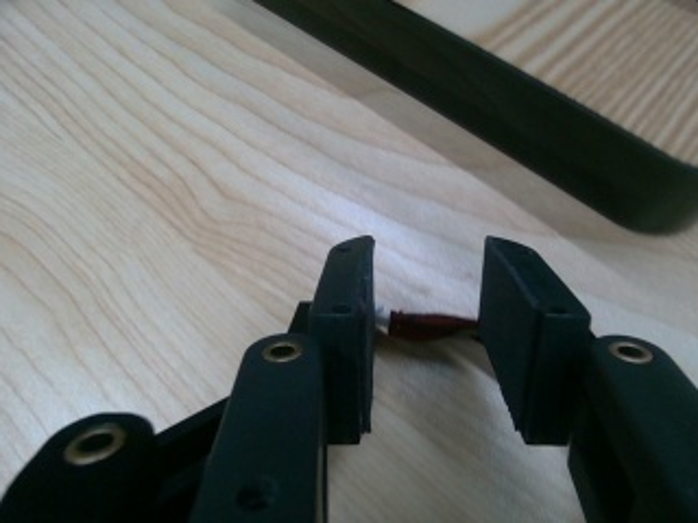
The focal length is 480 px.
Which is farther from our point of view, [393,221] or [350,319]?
[393,221]

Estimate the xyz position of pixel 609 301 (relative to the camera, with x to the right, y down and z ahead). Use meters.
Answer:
(0.070, 0.011, 0.122)

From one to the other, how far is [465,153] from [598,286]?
2.25 inches

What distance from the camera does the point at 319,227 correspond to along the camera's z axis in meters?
0.141

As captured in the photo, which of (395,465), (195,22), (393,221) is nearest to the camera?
(395,465)

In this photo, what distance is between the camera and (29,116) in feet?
0.563

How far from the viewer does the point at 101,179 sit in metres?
0.156

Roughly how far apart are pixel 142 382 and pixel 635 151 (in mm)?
135

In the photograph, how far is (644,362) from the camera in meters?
0.064

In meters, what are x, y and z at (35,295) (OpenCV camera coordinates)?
(-0.086, 0.009, 0.139)

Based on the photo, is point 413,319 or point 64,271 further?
point 64,271

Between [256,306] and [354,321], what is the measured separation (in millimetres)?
63

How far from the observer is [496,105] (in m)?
0.135

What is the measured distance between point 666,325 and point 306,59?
0.145 m

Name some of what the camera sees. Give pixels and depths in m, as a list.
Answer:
- dark red packet (430, 323): 0.114 m

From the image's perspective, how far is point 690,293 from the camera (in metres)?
0.121

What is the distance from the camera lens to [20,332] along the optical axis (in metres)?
0.134

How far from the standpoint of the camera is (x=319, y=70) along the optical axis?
0.561 feet
